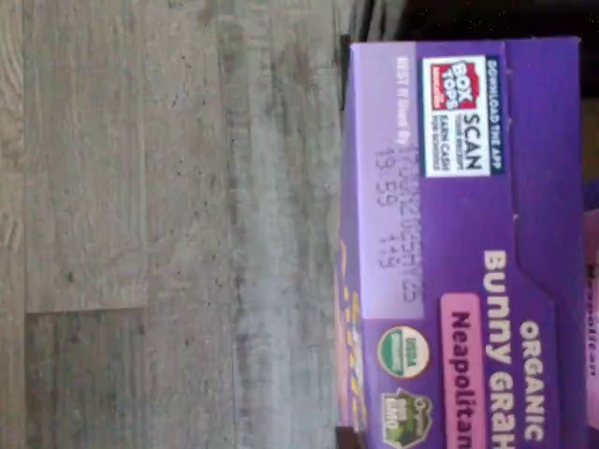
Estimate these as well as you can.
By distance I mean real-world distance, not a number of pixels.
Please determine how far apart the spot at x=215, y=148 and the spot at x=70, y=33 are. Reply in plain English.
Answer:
A straight line from the spot at x=215, y=148 to the spot at x=70, y=33 would be 13.6 cm long.
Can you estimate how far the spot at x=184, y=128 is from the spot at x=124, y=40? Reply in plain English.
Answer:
distance from the spot at x=124, y=40 to the spot at x=184, y=128 is roughly 7.9 cm
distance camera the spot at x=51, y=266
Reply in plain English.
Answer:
In camera coordinates, the spot at x=51, y=266 has a depth of 39.6 cm.
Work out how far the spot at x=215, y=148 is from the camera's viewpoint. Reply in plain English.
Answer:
The estimated depth of the spot at x=215, y=148 from the camera is 40.6 cm.
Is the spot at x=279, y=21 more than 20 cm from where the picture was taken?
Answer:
yes
